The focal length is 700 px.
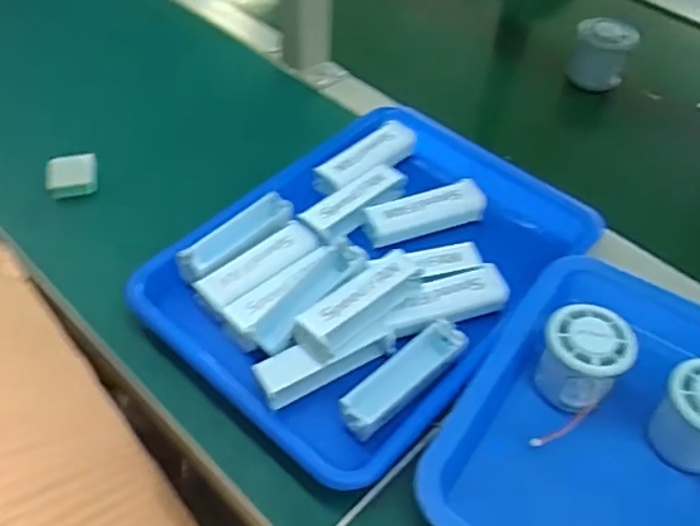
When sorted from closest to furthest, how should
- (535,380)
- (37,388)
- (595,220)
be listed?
(37,388), (535,380), (595,220)

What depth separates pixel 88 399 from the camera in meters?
0.453

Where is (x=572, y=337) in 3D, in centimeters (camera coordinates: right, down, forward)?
(15.0, 5.0, 47.6)

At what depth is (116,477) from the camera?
41.2 cm

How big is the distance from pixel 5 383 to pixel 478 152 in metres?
0.461

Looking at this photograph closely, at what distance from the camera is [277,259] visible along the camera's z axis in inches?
21.79

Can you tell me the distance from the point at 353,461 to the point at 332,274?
5.53 inches

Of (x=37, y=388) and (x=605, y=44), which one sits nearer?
(x=37, y=388)

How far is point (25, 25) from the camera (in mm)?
856

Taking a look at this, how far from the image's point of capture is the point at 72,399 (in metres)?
0.433

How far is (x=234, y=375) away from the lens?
50.5 centimetres

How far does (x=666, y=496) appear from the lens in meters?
0.507

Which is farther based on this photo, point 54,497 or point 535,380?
point 535,380

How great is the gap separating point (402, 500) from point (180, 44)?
24.80 inches

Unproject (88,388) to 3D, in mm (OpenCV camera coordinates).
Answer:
(-173, 83, 463)

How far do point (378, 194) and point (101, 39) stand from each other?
1.521ft

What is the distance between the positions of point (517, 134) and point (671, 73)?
0.860 feet

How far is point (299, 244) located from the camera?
56.4cm

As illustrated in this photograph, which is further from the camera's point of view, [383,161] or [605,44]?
[605,44]

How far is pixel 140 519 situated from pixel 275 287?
0.195 meters

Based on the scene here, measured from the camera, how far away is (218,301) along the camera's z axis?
1.738 ft

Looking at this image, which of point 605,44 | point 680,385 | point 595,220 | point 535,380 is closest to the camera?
point 680,385

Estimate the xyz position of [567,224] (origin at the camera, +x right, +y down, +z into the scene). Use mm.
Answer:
(185, -33, 599)
